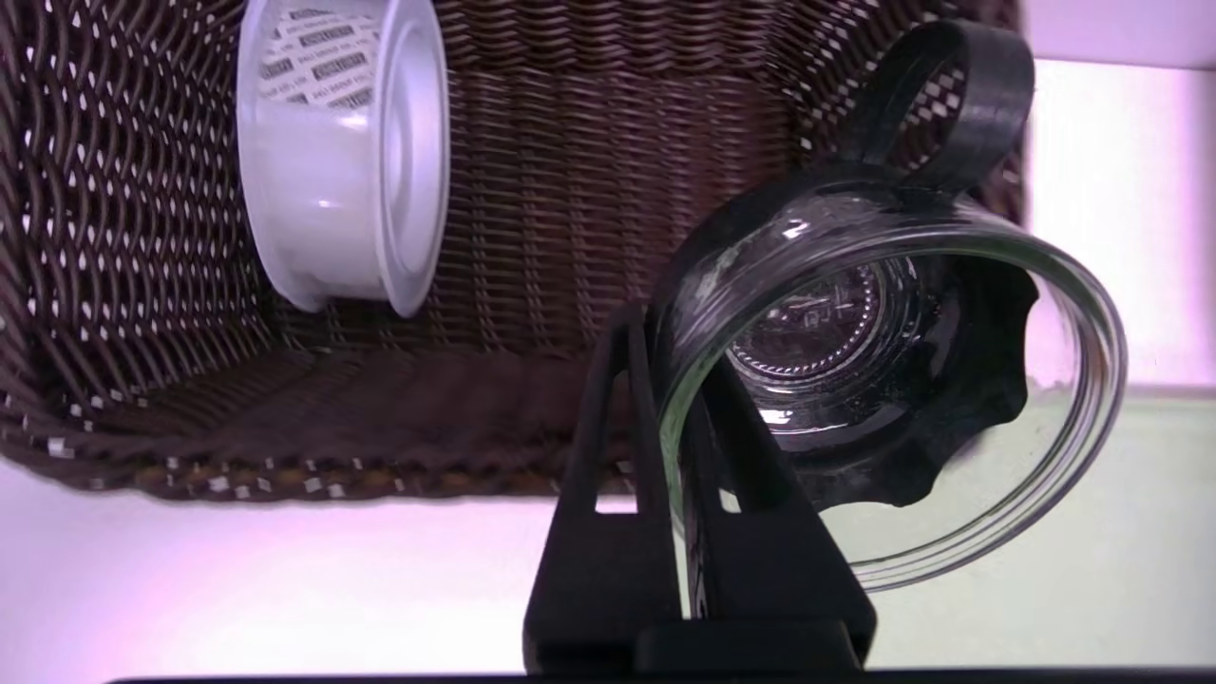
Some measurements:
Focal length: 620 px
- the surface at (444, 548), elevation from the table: 0.0 centimeters
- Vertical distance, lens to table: 27.5 centimeters
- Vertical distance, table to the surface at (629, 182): 1.6 centimeters
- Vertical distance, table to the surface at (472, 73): 1.8 centimeters
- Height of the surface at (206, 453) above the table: 10.1 centimeters
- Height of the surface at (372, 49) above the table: 11.7 centimeters
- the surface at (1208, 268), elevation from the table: 0.0 centimeters
